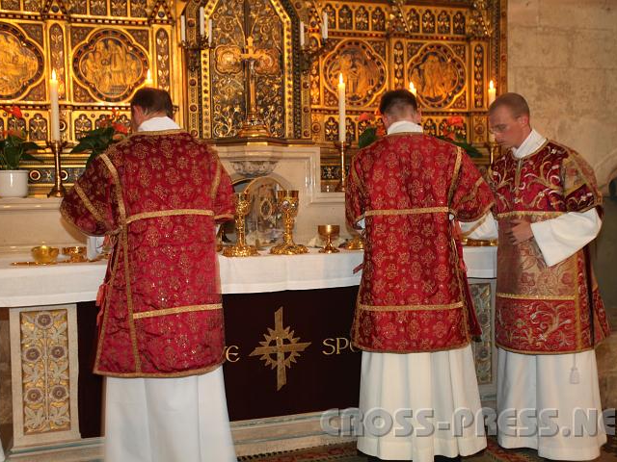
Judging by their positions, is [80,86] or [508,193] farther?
[80,86]

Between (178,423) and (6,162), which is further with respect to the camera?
(6,162)

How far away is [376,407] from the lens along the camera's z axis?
13.2ft

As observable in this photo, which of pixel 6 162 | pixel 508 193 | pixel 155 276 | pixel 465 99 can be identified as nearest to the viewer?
pixel 155 276

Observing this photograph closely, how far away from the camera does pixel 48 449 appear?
410 centimetres

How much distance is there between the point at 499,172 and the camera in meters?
4.46

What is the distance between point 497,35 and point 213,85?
276cm

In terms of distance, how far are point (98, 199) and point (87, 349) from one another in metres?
1.06

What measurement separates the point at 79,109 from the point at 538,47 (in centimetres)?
421

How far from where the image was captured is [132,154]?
354cm

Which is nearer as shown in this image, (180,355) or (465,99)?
(180,355)

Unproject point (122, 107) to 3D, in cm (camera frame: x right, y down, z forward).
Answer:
(-149, -99, 571)

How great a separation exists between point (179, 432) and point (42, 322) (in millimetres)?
1107

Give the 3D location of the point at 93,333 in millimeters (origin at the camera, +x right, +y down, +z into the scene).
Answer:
(-1256, 601, 4169)

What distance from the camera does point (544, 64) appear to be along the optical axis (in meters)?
6.78

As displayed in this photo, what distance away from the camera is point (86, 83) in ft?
18.5

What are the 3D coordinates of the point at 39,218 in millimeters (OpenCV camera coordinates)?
(-1985, -96, 5243)

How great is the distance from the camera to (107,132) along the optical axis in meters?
5.13

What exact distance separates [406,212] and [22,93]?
3.32m

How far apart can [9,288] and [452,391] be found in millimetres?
2529

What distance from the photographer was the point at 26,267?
4042 millimetres

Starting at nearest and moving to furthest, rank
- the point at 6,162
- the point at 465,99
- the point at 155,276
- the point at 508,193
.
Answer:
the point at 155,276, the point at 508,193, the point at 6,162, the point at 465,99

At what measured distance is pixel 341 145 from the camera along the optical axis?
565 cm
